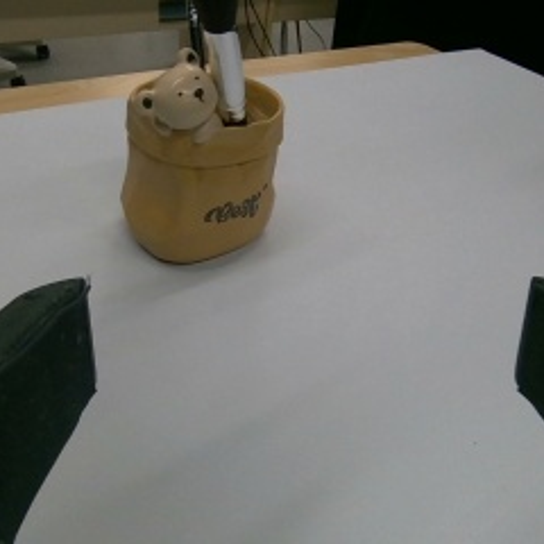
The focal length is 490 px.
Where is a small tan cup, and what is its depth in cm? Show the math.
Position in the image: (198, 187)
Opposite edges: (128, 171), (273, 171)
Span in pixels = 273 − 128 = 145 px
Actual span ≈ 7.4 cm
Distance = focal length × actual span ÷ span in pixels = 490 × 7.4 ÷ 145 = 25.0 cm
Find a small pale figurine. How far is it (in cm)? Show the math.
Position in the image: (182, 96)
Opposite edges: (162, 75), (214, 133)
Span in pixels = √((214 − 162)² + (133 − 75)²) = 78 px
Actual span ≈ 3.2 cm
Distance = focal length × actual span ÷ span in pixels = 490 × 3.2 ÷ 78 = 20.1 cm
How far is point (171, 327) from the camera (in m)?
0.233
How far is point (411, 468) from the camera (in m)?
0.193
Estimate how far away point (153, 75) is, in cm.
50.3
